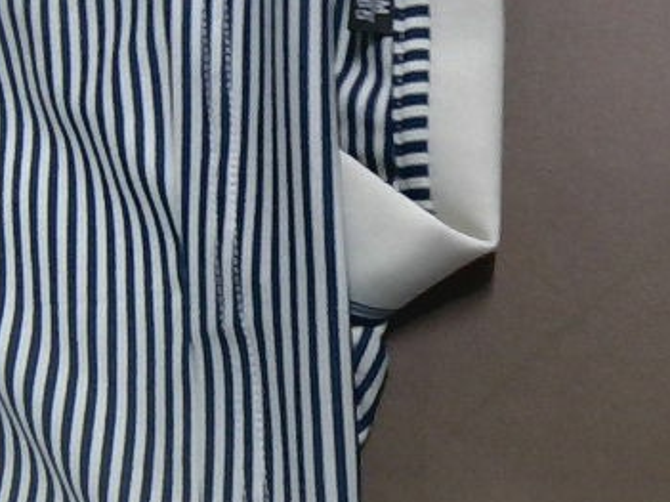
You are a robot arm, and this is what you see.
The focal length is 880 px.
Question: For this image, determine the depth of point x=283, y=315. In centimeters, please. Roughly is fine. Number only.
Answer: 25

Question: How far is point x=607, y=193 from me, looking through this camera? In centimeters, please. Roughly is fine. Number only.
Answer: 24

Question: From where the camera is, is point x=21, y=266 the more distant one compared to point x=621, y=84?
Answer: Yes.

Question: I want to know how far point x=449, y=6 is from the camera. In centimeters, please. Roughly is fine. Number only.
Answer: 26

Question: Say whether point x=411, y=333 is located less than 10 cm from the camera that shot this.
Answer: No.

